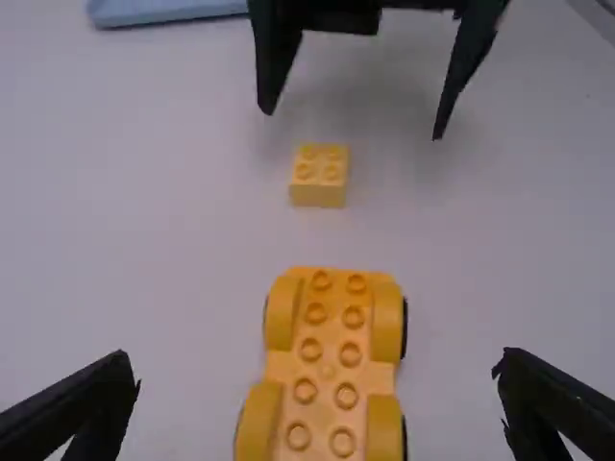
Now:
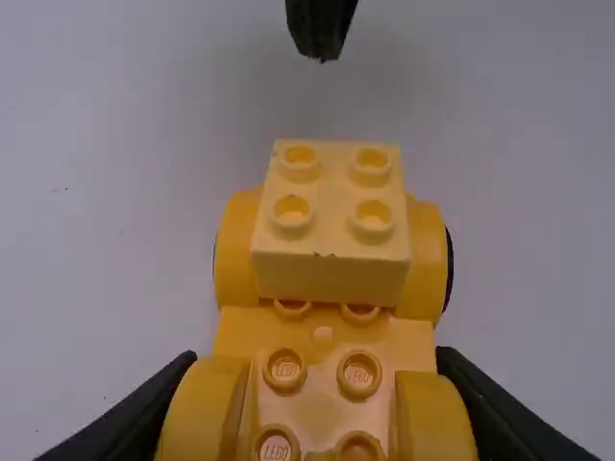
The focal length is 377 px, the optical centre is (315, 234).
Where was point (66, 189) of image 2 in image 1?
[147, 288]
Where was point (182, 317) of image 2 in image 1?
[244, 364]
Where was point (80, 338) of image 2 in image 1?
[183, 387]
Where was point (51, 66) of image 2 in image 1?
[109, 193]
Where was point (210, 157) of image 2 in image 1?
[240, 250]
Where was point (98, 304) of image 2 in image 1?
[189, 364]
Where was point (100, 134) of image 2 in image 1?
[159, 243]
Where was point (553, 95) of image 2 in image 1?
[469, 167]
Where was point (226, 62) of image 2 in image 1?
[235, 172]
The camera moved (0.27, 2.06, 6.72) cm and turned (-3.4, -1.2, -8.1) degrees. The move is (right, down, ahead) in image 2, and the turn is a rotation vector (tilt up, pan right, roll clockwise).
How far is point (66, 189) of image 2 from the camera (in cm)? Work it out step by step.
In image 1: (147, 288)
Lens distortion: small
Without the rotation = (147, 288) rotated by (3.4, 1.2, 8.1) degrees = (153, 242)
Parallax in x = 153 - 66 = 87 px
Pixels from centre = 153 - 315 = -162 px
Depth = (focal length * move right - pixels from centre * move ahead) / parallax = (377 * 0.27 - (-162) * 6.72) / 87 = (101.79 - (-1088.64)) / 87 = 1190.43 / 87 = 13.7 cm
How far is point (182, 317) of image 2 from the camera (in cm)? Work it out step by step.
In image 1: (244, 364)
Lens distortion: small
Without the rotation = (244, 364) rotated by (3.4, 1.2, 8.1) degrees = (238, 329)
Parallax in x = 238 - 182 = 56 px
Pixels from centre = 238 - 315 = -77 px
Depth = (focal length * move right - pixels from centre * move ahead) / parallax = (377 * 0.27 - (-77) * 6.72) / 56 = (101.79 - (-517.44)) / 56 = 619.23 / 56 = 11.1 cm
